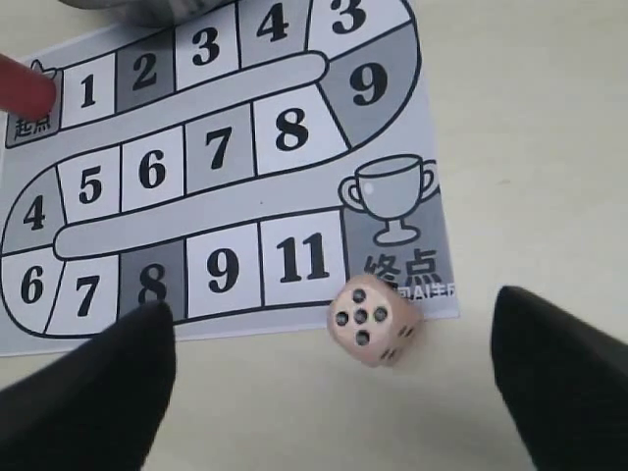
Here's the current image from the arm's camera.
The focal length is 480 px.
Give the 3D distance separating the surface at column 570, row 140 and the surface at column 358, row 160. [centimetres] Looks like 9 centimetres.
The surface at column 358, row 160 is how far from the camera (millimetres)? Somewhere near 239 millimetres.
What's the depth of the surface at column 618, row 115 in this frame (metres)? Approximately 0.20 metres.
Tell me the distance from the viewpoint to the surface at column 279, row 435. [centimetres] Roughly 23 centimetres from the viewpoint.
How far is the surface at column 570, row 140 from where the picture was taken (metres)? Its depth is about 0.20 metres.
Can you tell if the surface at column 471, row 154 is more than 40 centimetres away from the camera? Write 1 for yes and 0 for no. 0
